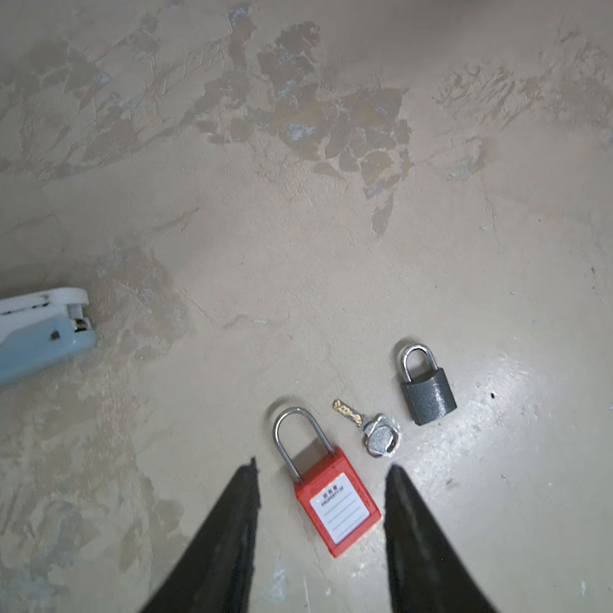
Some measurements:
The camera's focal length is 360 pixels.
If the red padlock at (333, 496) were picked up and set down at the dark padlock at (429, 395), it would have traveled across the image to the right.
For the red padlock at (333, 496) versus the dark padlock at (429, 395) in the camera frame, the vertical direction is down.
